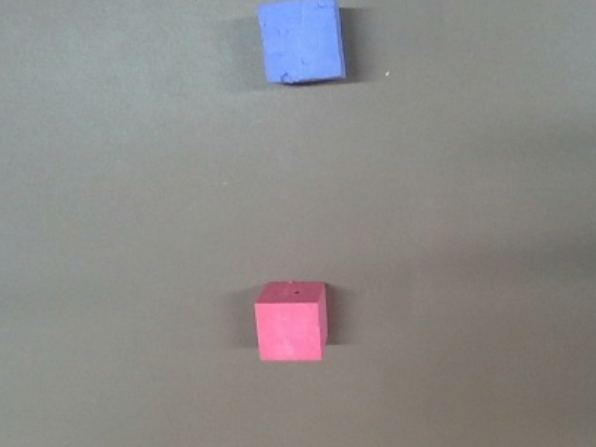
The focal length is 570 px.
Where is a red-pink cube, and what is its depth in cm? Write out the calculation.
Location: (289, 322)
Edge pixels: (291, 282), (291, 360)
Span in pixels = 360 - 282 = 78 px
Physical span ≈ 7.8 cm
Distance = focal length · physical span / span in pixels = 570 · 7.8 / 78 = 57.0 cm
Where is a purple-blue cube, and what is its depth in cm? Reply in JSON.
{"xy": [300, 40], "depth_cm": 45.3}
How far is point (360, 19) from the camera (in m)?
0.499
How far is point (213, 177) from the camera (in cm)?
55.1
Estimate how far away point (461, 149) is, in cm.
53.4
